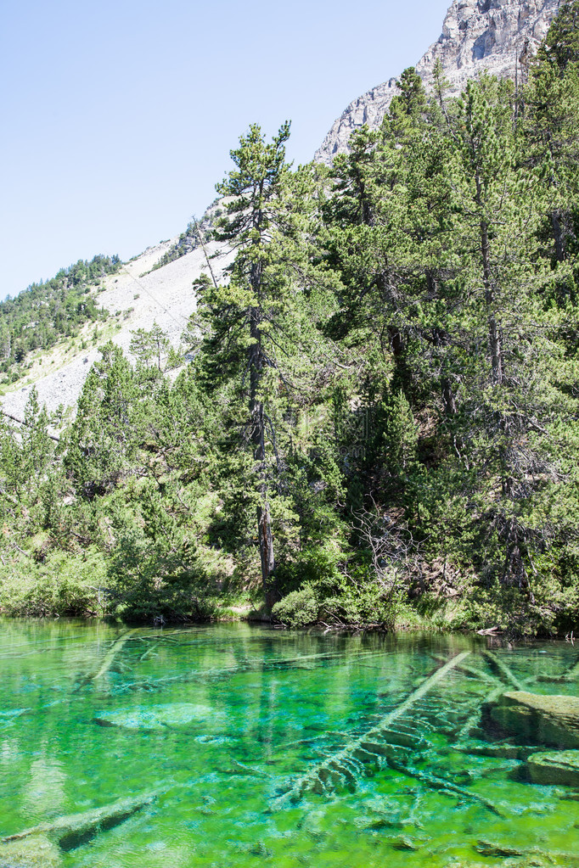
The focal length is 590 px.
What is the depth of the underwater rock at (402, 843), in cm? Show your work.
Opposite edges: (391, 844), (418, 848)
Actual span ≈ 23.3 cm
Span in pixels = √((418 - 391)² + (848 - 844)²) = 27 px
Distance from the camera = focal length · actual span / span in pixels = 590 · 23.3 / 27 = 509.1 cm
